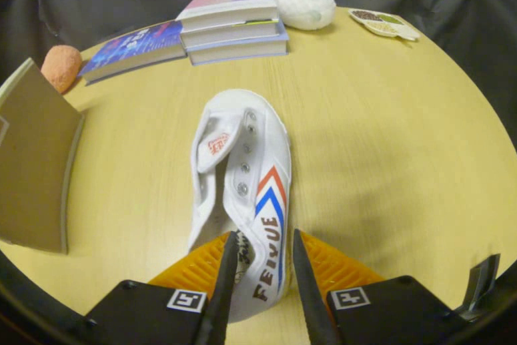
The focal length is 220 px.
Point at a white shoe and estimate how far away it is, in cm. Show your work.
Pixel: (240, 184)
Edge pixels: (193, 205), (287, 205)
Size in the image = 287 - 193 = 94 px
Physical size ≈ 7.0 cm
Distance = focal length * physical size / size in the image = 220 * 7.0 / 94 = 16.4 cm
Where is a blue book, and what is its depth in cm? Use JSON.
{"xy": [261, 46], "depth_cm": 31.5}
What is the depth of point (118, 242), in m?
0.170
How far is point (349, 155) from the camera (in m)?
0.220
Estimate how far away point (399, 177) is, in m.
0.203
